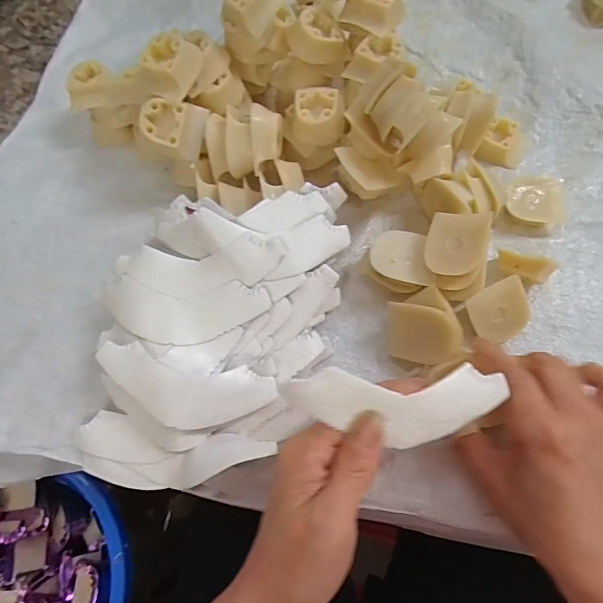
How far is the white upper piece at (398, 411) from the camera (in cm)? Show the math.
Endpoints: (283, 394), (509, 389)
Actual size ≈ 11.0 cm
Apparent size = √((509 - 283)² + (394 - 389)²) = 226 px
Focal length ≈ 420 px
Depth = focal length · actual size / apparent size = 420 · 11.0 / 226 = 20.4 cm
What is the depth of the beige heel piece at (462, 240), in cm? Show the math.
Endpoints: (425, 245), (488, 245)
Actual size ≈ 4.2 cm
Apparent size = 488 - 425 = 63 px
Depth = focal length · actual size / apparent size = 420 · 4.2 / 63 = 28.0 cm
